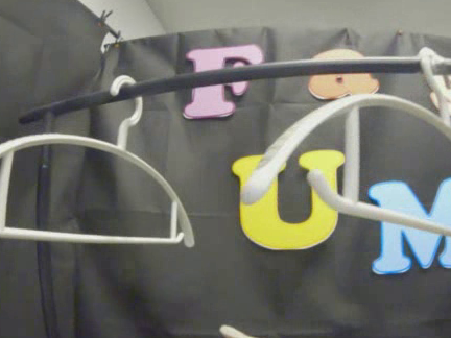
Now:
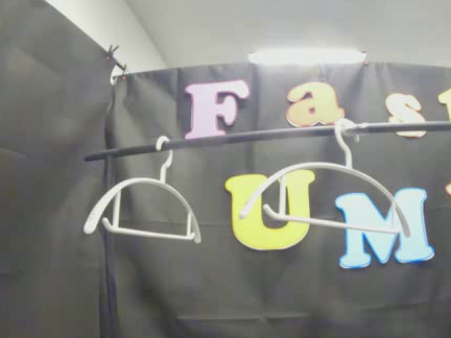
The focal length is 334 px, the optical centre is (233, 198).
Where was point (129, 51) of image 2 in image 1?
[127, 20]
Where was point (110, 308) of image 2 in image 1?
[86, 317]
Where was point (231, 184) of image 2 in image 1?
[239, 166]
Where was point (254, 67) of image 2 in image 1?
[269, 31]
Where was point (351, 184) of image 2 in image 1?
[387, 168]
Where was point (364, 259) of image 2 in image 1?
[403, 263]
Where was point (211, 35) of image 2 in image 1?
[219, 13]
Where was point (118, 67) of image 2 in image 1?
[111, 34]
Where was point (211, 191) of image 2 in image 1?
[215, 176]
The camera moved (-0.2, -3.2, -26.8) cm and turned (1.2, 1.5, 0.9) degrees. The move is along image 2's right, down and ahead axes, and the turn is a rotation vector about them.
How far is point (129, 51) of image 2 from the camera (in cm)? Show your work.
Same point in image 1: (127, 20)
Lens distortion: too large to triangulate
Depth by eye ≈ 222.4 cm
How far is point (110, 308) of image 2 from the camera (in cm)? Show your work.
Same point in image 1: (86, 317)
Lens distortion: too large to triangulate
Depth by eye ≈ 116.8 cm
